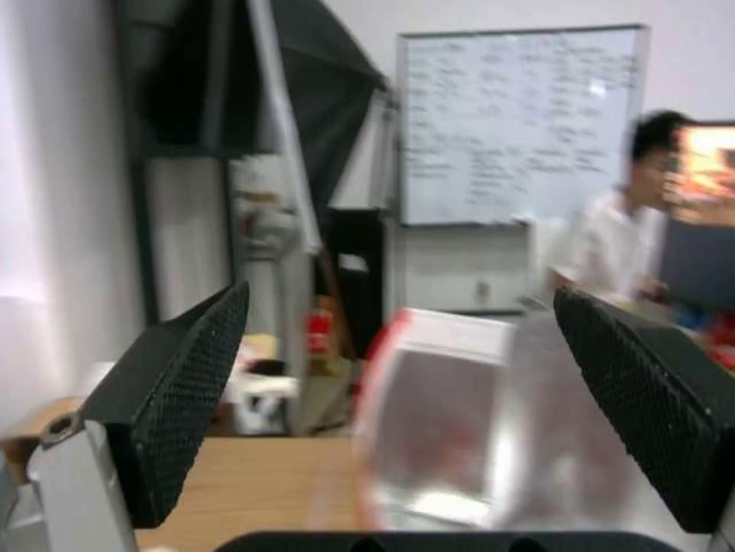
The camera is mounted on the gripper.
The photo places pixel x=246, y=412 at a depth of 109.2 cm.
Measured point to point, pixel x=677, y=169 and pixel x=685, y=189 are 4.8 cm apart.
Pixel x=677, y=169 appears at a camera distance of 102.8 cm.
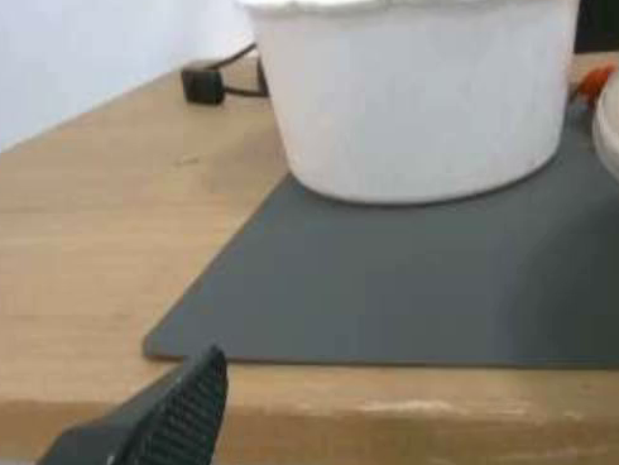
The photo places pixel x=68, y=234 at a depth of 41.3 cm.
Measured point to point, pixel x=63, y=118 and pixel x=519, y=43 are 83.7 cm apart.
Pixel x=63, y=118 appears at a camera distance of 101.6 cm.
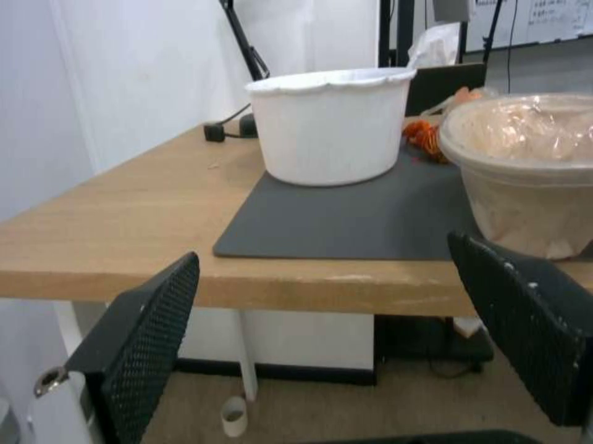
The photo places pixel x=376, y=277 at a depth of 21.7 cm.
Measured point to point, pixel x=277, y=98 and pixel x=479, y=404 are 107.8 cm apart.
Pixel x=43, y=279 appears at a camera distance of 26.3 cm.
